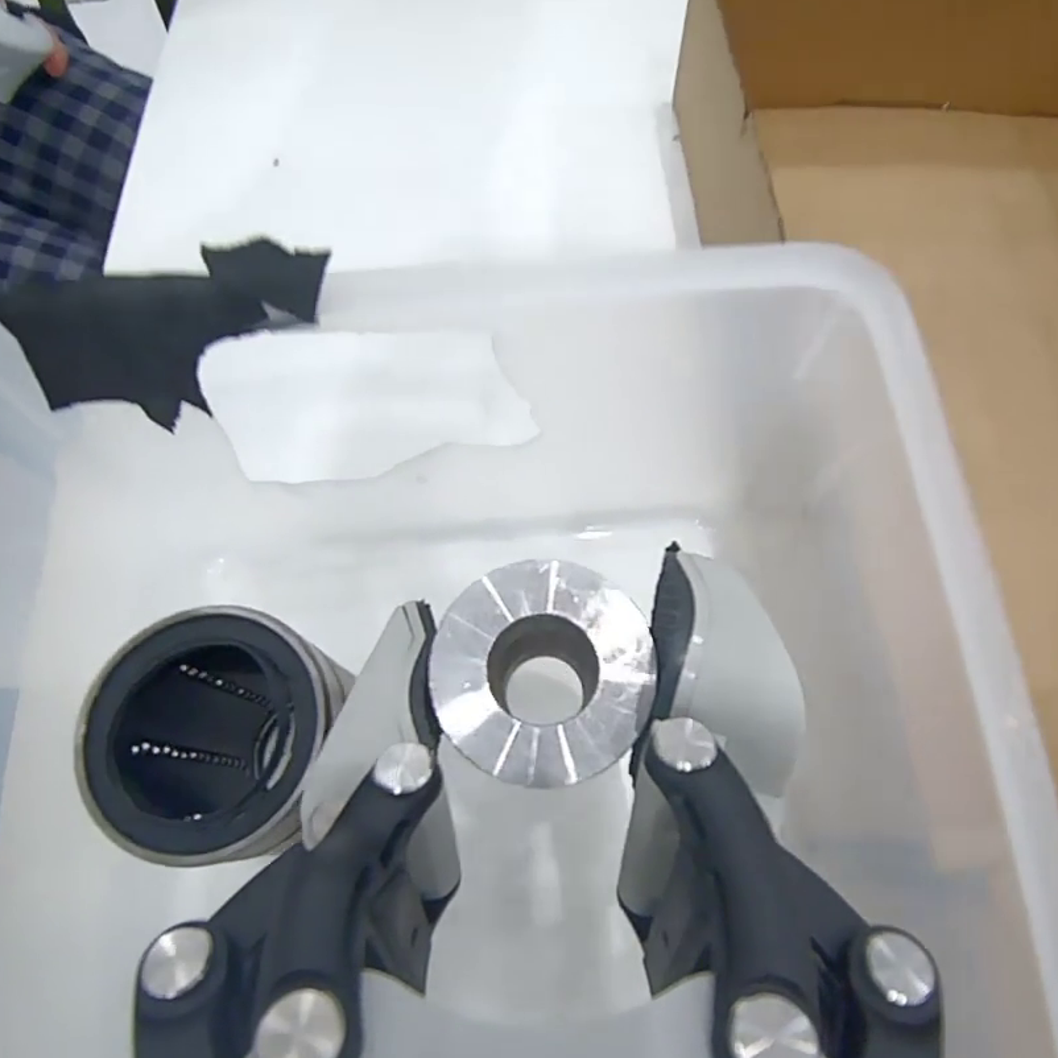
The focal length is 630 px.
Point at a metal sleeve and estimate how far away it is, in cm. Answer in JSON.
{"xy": [193, 739], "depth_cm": 13.7}
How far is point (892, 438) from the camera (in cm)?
11.7
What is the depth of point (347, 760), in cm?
9.3
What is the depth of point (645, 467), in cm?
18.6
